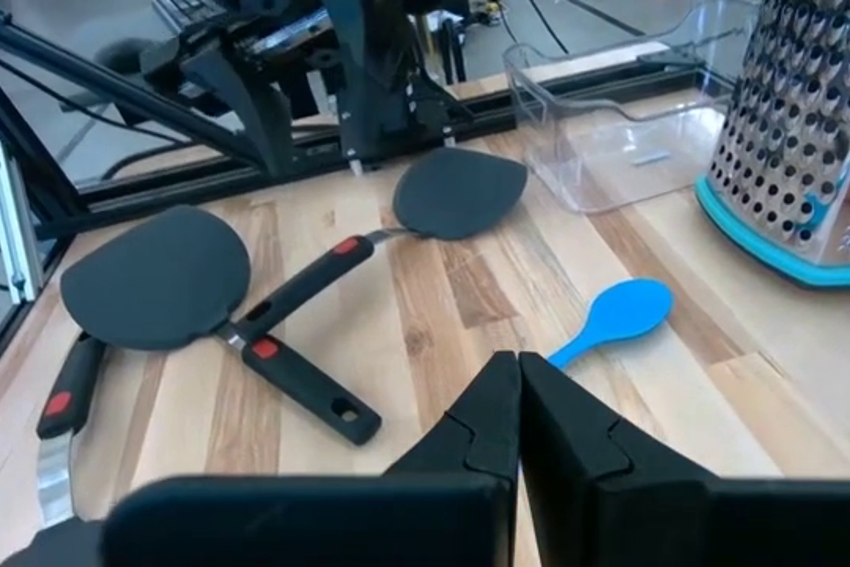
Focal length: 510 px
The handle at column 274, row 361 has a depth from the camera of 33.5 centimetres.
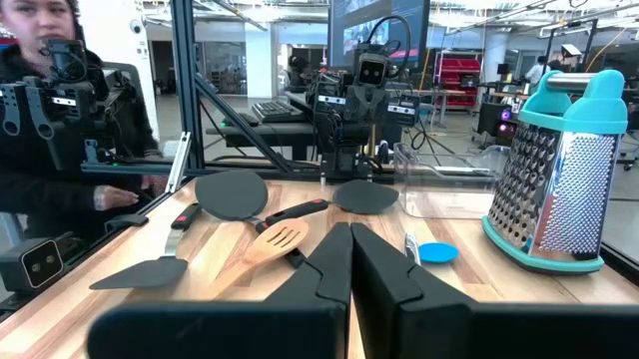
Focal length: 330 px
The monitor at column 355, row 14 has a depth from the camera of 120.4 centimetres.
